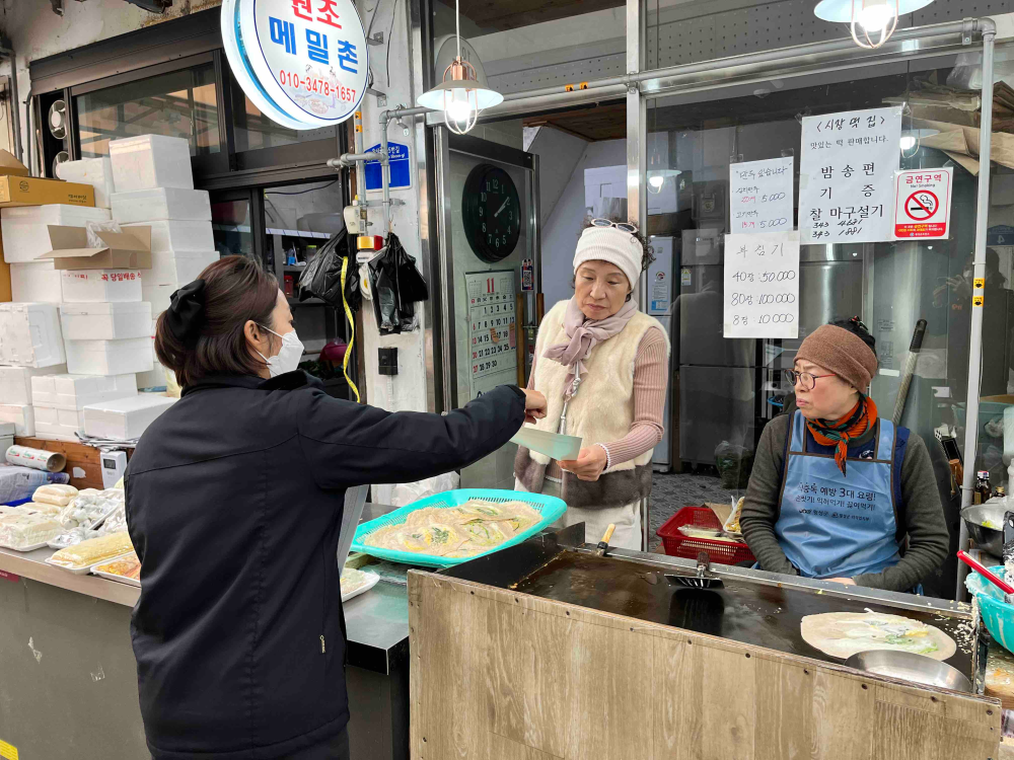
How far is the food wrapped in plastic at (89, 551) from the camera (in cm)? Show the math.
Edge pixels: (48, 563), (128, 533)
True span ≈ 25.7 cm
Span in pixels = √((128 - 48)² + (563 - 533)²) = 85 px
Focal length ≈ 740 px
Depth = focal length · true span / span in pixels = 740 · 25.7 / 85 = 223.7 cm
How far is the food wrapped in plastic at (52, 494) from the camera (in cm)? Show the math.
Edge pixels: (35, 490), (75, 497)
True span ≈ 15.6 cm
Span in pixels = √((75 - 35)² + (497 - 490)²) = 41 px
Depth = focal length · true span / span in pixels = 740 · 15.6 / 41 = 281.6 cm
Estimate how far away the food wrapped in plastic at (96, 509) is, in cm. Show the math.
Edge pixels: (64, 508), (118, 506)
True span ≈ 19.3 cm
Span in pixels = √((118 - 64)² + (508 - 506)²) = 54 px
Depth = focal length · true span / span in pixels = 740 · 19.3 / 54 = 264.5 cm
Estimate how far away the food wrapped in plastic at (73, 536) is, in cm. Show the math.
Edge pixels: (48, 546), (95, 530)
True span ≈ 16.2 cm
Span in pixels = √((95 - 48)² + (546 - 530)²) = 50 px
Depth = focal length · true span / span in pixels = 740 · 16.2 / 50 = 239.8 cm
